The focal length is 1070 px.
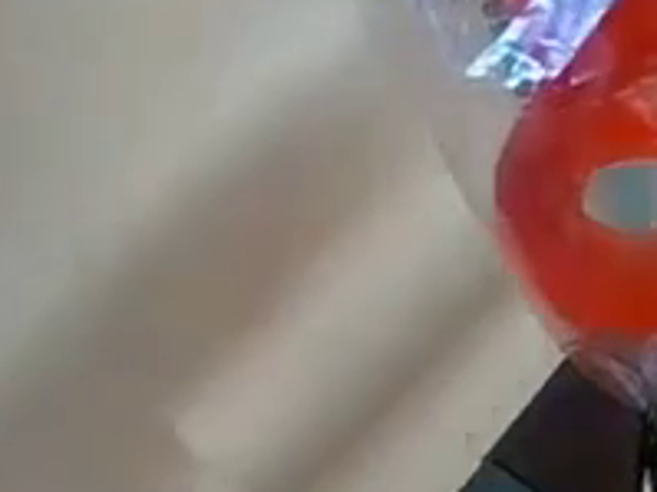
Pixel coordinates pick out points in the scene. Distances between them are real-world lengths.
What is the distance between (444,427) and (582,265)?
207mm

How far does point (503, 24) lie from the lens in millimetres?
98

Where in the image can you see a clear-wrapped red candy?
[622,84]

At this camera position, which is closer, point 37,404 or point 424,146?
point 37,404

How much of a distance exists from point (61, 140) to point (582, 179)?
19.4cm

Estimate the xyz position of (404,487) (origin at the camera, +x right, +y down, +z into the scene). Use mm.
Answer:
(21, 64, 292)

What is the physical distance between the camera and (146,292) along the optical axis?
0.895ft

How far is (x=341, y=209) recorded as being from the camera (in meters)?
0.29

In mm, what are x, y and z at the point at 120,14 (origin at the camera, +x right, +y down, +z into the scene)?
(-48, -56, 270)

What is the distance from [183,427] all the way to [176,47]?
0.09 m

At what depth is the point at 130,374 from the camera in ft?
0.89

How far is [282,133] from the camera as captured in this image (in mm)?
281

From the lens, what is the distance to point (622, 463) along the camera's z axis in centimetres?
7.2

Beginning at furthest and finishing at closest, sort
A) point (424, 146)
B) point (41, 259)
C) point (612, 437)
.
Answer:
point (424, 146) → point (41, 259) → point (612, 437)

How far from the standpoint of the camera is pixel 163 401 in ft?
0.90

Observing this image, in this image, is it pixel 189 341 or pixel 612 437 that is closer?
pixel 612 437

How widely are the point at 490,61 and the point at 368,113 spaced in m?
0.19

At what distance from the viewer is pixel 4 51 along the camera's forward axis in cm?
26.3
